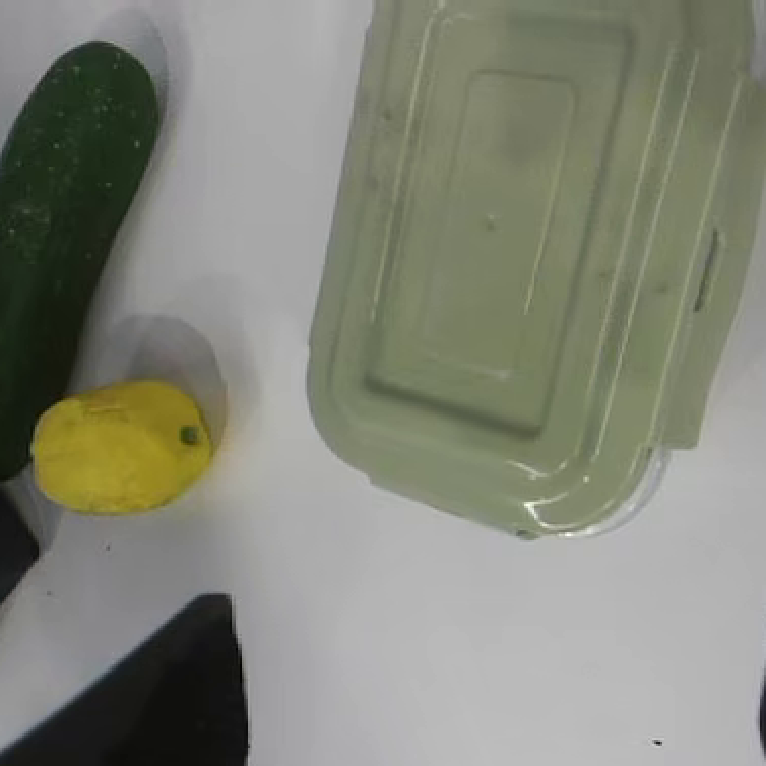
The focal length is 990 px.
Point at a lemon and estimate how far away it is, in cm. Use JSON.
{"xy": [120, 448], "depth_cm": 32.7}
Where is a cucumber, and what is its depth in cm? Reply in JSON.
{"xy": [80, 147], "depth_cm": 34.3}
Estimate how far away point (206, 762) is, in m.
0.11
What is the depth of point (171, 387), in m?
0.35
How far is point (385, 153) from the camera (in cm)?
25.0
